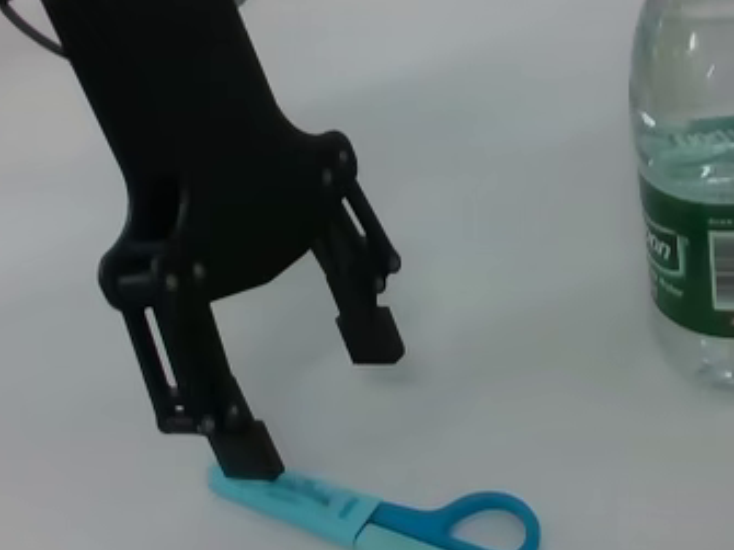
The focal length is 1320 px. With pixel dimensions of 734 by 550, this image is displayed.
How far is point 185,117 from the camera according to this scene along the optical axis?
0.376 metres

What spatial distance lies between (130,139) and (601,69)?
308 mm

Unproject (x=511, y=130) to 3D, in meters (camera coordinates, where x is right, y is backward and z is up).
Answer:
(0.065, -0.598, 0.065)

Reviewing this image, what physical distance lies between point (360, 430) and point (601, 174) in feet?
0.546

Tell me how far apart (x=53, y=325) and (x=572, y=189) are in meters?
0.222

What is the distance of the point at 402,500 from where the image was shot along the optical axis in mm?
435

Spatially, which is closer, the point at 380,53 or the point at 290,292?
the point at 290,292

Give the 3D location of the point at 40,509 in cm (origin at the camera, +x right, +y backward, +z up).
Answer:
(-11.4, -47.0, -8.2)

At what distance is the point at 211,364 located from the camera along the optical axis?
0.394m

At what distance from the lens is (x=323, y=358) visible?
50.1cm

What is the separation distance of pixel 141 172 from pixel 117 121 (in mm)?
16

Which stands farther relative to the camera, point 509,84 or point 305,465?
point 509,84

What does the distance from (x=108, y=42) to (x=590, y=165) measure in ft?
0.849

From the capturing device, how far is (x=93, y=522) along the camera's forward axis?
1.508ft

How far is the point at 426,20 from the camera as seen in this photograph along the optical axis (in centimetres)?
69.9

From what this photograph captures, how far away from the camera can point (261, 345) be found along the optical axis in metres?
0.517

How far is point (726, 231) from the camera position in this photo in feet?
1.274

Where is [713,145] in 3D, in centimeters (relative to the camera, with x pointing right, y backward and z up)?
(9.9, -37.6, 3.7)

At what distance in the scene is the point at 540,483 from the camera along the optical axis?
1.402 feet

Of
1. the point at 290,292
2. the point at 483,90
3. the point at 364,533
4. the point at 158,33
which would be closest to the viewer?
the point at 158,33

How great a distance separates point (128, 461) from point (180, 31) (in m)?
0.176

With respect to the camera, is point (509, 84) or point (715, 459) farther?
point (509, 84)

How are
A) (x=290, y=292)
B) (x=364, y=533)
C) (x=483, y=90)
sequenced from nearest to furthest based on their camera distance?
(x=364, y=533) < (x=290, y=292) < (x=483, y=90)
